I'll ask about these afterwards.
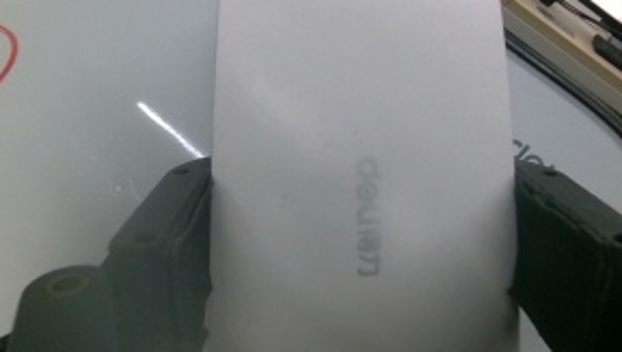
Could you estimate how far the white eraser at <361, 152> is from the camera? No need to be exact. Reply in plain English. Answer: The scene depth at the white eraser at <361, 152> is 90 mm.
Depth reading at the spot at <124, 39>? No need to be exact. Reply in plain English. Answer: The distance between the lens and the spot at <124, 39> is 140 mm.
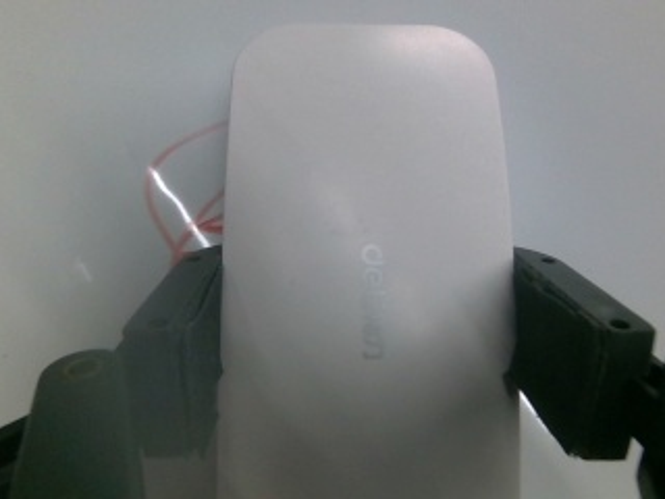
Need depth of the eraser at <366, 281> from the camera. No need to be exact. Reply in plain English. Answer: The scene depth at the eraser at <366, 281> is 89 mm.
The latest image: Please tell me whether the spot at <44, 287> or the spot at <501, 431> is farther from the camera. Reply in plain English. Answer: Looking at the spot at <44, 287> and the spot at <501, 431>, the one further back is the spot at <44, 287>.
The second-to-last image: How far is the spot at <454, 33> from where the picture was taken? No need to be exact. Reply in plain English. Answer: The z-distance from the camera to the spot at <454, 33> is 95 mm.
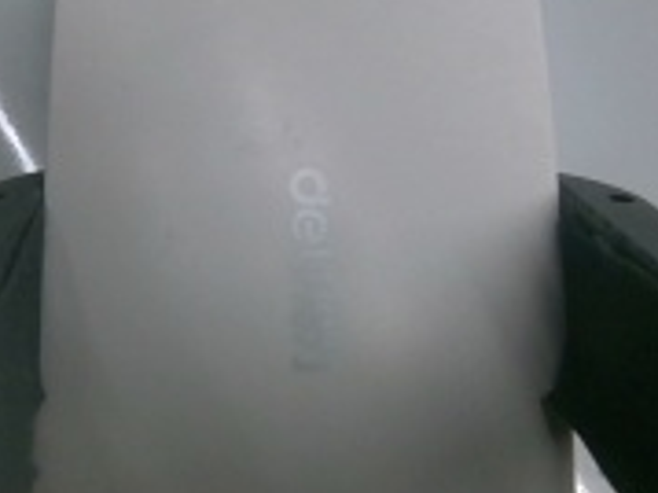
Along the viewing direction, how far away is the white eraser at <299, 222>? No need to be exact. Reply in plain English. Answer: The camera sees the white eraser at <299, 222> at a depth of 89 mm.
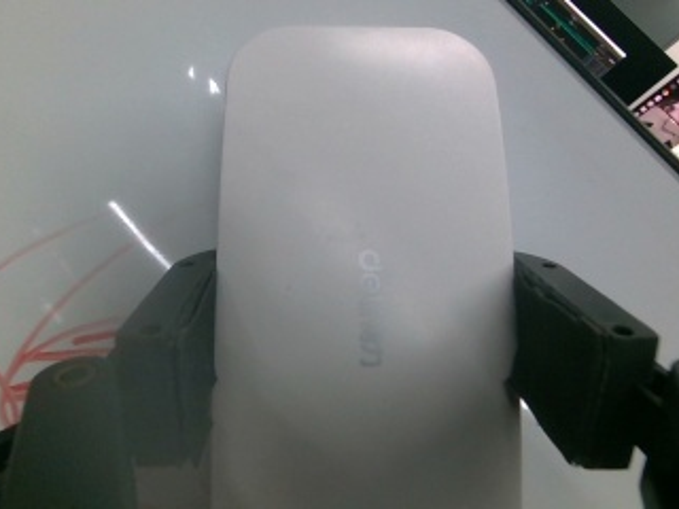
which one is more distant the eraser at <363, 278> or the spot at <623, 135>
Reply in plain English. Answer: Of the two, the eraser at <363, 278> and the spot at <623, 135>, the farther is the spot at <623, 135>.
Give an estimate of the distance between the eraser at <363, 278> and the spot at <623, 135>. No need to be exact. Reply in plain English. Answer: The distance from the eraser at <363, 278> to the spot at <623, 135> is 98 mm.
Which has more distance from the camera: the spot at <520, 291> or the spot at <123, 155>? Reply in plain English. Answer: Of the spot at <123, 155> and the spot at <520, 291>, the one sitting further away is the spot at <123, 155>.
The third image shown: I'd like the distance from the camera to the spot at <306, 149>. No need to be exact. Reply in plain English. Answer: The spot at <306, 149> lies at roughly 91 mm from the camera.
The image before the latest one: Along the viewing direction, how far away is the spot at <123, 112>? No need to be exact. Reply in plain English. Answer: The camera sees the spot at <123, 112> at a depth of 88 mm.
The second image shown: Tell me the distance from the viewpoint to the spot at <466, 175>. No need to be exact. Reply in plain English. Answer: The estimated depth of the spot at <466, 175> from the camera is 95 mm.
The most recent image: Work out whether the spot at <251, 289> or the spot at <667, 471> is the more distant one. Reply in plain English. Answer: Comparing how far the spot at <251, 289> and the spot at <667, 471> are from the camera, the farther is the spot at <251, 289>.
